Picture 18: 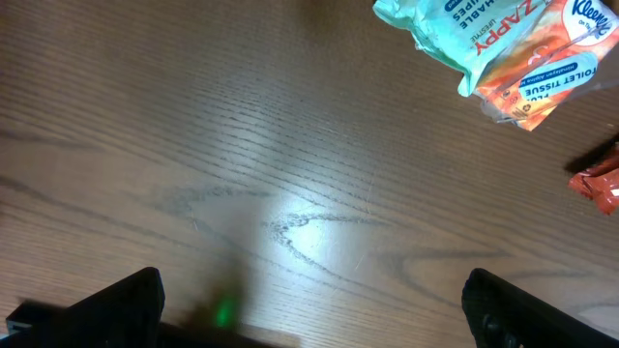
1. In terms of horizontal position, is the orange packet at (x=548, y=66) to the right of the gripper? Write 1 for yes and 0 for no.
1
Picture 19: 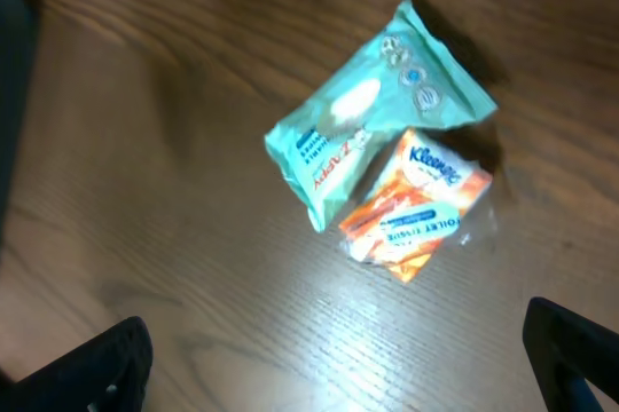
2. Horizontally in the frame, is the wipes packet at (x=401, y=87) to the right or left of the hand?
Right.
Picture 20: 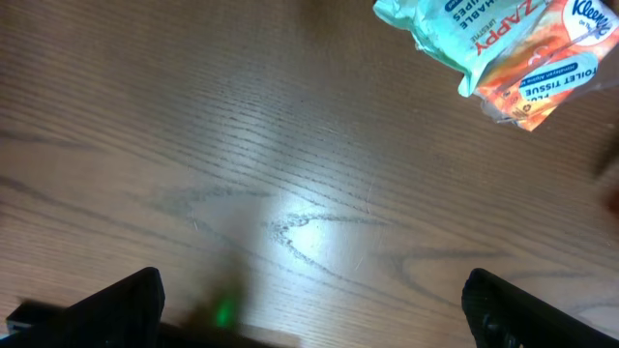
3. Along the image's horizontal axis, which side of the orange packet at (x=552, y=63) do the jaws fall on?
Left.
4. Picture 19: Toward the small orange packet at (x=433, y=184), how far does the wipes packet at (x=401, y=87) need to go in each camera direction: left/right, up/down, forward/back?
0.7 inches to the right / 1.9 inches down / 0.3 inches forward.
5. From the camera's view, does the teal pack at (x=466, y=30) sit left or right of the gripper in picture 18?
Right.
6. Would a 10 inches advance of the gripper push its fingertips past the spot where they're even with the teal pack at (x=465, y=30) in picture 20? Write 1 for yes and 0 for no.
1
